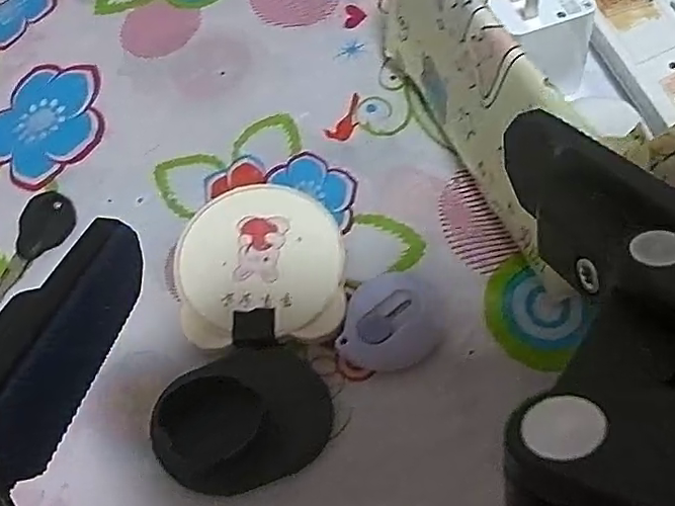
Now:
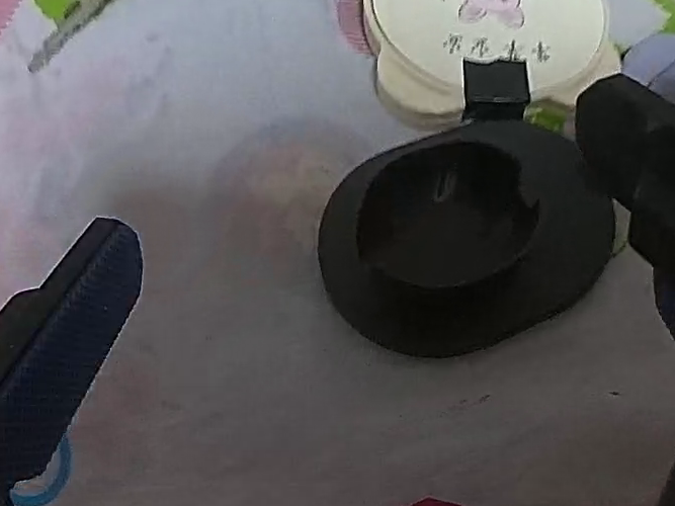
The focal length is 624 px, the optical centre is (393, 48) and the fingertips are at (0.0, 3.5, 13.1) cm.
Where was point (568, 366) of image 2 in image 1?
out of view
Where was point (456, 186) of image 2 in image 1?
[223, 397]
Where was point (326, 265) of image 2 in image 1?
[154, 441]
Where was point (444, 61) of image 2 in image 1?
[221, 312]
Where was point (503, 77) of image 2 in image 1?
[258, 321]
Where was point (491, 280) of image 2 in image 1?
[239, 455]
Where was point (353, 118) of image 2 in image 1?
[170, 351]
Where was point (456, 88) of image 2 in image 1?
[227, 331]
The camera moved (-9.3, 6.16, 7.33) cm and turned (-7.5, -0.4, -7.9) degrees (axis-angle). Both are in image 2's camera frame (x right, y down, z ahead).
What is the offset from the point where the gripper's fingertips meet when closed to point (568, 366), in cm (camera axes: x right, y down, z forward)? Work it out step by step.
In image 1: out of view, so can't triangulate
Depth by eye ≈ 12.4 cm
Right of the camera ≈ 4.0 cm
Down from the camera ≈ 7.2 cm
Offset = (right, down, depth) - fingertips = (4.0, 7.2, 12.4) - (0.0, 3.5, 13.1) = (4.0, 3.7, -0.7) cm
Between the fingers? no
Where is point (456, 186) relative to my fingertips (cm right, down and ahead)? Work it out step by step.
In image 1: (223, 397)
Lens distortion: too large to triangulate
Depth by eye ≈ 14.4 cm
Right of the camera = (x - centre x) × depth / focal length = (456 - 393) × 14.4 / 624 = 1.5 cm
Down from the camera = (y - centre y) × depth / focal length = (186 - 48) × 14.4 / 624 = 3.2 cm
Offset = (right, down, depth) - fingertips = (1.5, 3.2, 14.4) - (0.0, 3.5, 13.1) = (1.5, -0.3, 1.3) cm
Between the fingers? maybe
